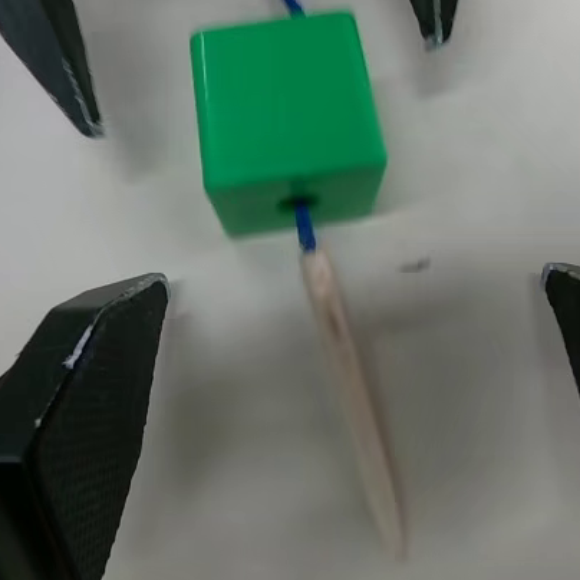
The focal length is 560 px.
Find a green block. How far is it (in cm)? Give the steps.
Pixel: (289, 124)
Edge pixels: (274, 22), (299, 198)
Apparent span = √((299 - 274)² + (198 - 22)²) = 178 px
Physical span ≈ 3.0 cm
Depth = focal length · physical span / apparent span = 560 · 3.0 / 178 = 9.4 cm
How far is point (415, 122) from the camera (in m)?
0.118
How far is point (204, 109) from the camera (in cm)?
9.0
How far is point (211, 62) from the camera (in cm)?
9.2
